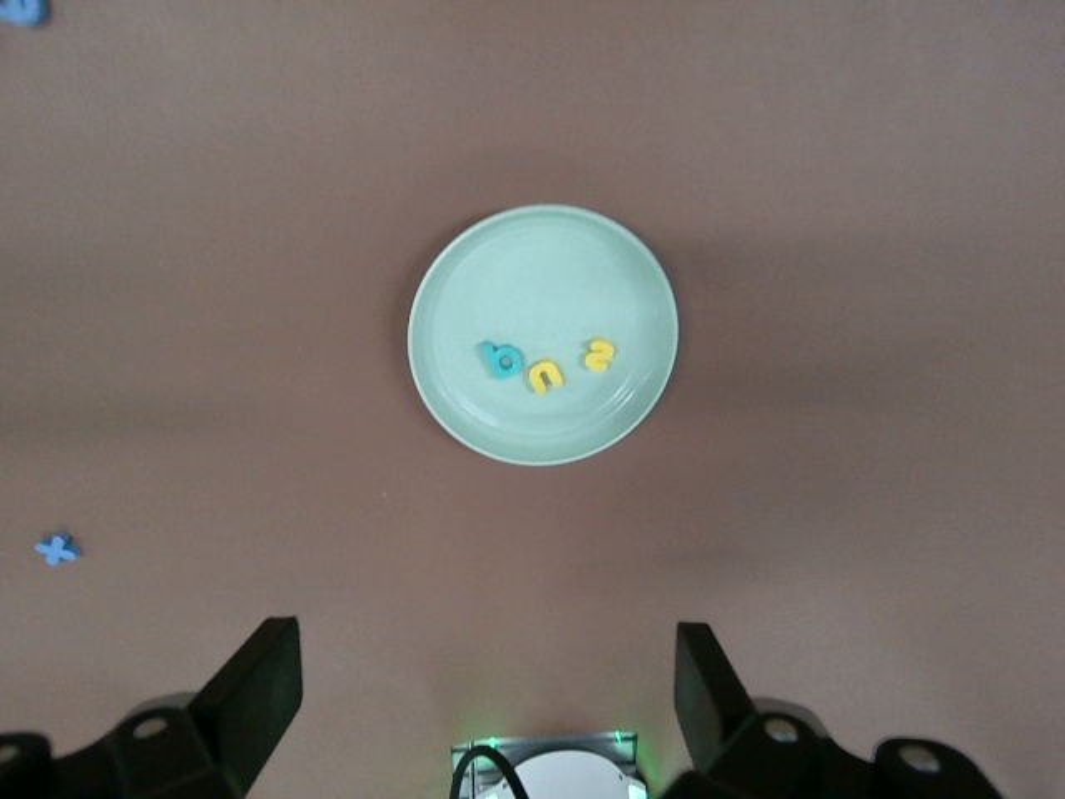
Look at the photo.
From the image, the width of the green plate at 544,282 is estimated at 19.7 centimeters.
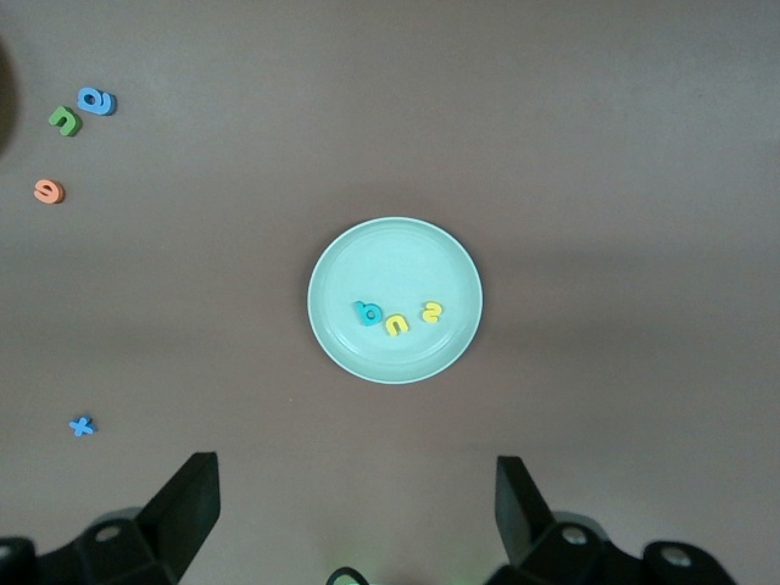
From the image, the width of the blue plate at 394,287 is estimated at 19.7 centimeters.
